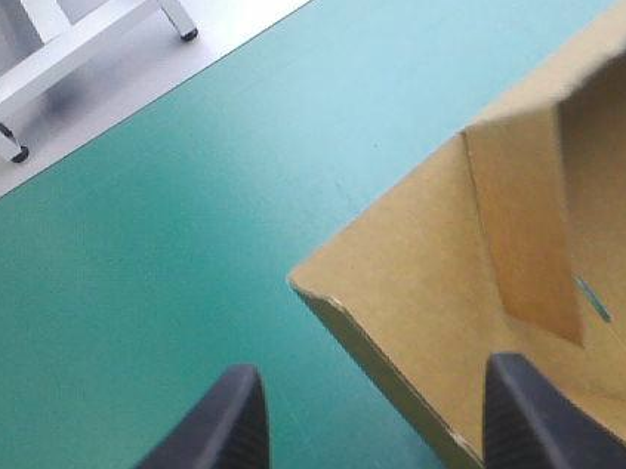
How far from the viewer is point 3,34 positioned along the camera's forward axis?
8.171 feet

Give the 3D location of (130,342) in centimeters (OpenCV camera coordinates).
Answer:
(-12.7, 7.6, 52.6)

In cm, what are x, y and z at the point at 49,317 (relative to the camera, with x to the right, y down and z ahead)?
(-19.6, 6.2, 56.9)

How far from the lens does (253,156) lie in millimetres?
586

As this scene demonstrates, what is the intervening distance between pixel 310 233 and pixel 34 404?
0.732 feet

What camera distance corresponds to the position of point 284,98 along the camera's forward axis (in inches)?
24.07

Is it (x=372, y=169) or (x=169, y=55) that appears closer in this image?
(x=372, y=169)

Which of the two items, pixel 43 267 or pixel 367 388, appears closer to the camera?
pixel 367 388

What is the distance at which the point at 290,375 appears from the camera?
46.1 cm

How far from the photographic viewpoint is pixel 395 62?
585mm

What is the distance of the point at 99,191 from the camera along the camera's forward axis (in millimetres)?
631

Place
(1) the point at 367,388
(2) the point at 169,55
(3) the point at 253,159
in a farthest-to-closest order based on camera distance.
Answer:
(2) the point at 169,55, (3) the point at 253,159, (1) the point at 367,388

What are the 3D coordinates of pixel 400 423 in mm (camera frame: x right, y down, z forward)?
(50, 108, 416)

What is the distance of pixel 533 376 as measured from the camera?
10.5cm

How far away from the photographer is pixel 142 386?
50.0 centimetres

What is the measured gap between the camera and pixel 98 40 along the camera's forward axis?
1909mm

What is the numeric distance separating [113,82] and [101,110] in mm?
101

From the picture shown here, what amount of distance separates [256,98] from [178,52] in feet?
4.822

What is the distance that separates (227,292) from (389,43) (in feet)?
0.815

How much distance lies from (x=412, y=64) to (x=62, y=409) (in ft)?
1.181

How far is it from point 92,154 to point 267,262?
23.5cm

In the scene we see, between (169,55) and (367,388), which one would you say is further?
(169,55)

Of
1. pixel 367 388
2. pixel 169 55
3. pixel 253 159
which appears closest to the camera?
pixel 367 388
